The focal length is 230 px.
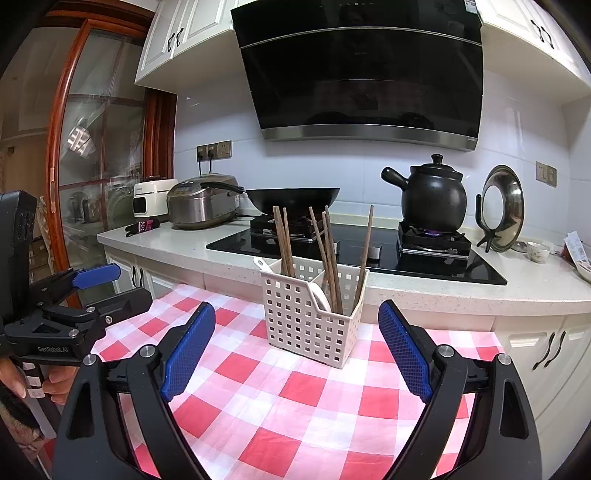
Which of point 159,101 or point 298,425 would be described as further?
point 159,101

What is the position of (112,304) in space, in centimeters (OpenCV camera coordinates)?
(-11.9, 3.9, 10.8)

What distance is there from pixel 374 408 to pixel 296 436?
11.1 centimetres

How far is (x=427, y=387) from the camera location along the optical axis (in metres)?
0.063

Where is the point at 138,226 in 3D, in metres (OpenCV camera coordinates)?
(-0.682, -0.078, 0.807)

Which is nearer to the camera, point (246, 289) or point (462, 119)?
point (246, 289)

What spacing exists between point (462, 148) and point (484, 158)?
0.161m

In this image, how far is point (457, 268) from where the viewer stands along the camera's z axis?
45.4 cm

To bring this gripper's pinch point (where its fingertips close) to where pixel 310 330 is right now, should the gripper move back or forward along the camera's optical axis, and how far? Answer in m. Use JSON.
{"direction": "forward", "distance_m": 0.195}

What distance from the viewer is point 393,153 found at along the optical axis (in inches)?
33.00

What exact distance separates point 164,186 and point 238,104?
0.578m

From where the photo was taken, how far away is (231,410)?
0.235 meters

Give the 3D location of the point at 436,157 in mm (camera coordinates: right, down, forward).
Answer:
(407, -255, 540)

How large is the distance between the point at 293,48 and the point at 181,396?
0.999 meters

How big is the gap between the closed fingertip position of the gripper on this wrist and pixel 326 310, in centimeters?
19.4

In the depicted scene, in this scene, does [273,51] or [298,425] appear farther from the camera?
[273,51]

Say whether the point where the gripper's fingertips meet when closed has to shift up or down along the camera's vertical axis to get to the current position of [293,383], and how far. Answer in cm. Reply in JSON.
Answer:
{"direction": "down", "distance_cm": 16.9}

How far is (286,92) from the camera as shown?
74.0 centimetres

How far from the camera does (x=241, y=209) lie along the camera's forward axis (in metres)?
1.132

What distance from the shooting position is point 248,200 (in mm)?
1135

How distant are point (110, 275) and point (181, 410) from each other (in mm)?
200

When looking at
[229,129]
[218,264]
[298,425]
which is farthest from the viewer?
[229,129]

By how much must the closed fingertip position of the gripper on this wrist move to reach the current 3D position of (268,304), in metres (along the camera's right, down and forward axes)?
(-0.047, 0.060, 0.224)

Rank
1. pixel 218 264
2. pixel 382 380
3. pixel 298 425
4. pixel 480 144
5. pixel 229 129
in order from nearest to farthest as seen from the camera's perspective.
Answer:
pixel 298 425 → pixel 382 380 → pixel 218 264 → pixel 480 144 → pixel 229 129

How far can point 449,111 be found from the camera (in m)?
0.578

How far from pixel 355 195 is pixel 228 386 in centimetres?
86.1

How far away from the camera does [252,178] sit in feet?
3.593
